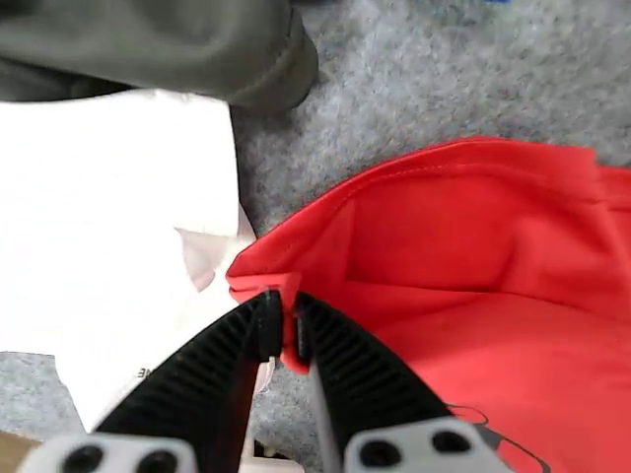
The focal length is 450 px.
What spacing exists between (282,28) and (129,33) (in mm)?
39

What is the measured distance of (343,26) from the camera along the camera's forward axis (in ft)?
0.49

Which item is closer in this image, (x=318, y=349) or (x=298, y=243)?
(x=318, y=349)

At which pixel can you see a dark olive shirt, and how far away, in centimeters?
(159, 43), 11.6 centimeters

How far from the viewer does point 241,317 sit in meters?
0.12

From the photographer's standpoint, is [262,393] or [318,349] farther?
[262,393]

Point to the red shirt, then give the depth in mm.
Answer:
(463, 267), 182 mm

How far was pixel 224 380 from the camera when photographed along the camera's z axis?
93 mm

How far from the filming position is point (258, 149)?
0.567ft

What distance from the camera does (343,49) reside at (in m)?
0.15

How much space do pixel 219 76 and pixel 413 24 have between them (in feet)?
0.23

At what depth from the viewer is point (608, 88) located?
0.521ft

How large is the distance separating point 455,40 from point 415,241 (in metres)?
0.07

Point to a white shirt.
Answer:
[109, 226]

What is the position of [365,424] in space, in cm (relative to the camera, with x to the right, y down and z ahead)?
(1.1, 3.5, 8.1)

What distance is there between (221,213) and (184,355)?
62 mm

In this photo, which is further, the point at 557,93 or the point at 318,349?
the point at 557,93

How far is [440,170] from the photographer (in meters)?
0.17

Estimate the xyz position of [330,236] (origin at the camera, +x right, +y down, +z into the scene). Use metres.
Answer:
(0.010, 0.002, 0.172)

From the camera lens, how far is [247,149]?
0.567 ft
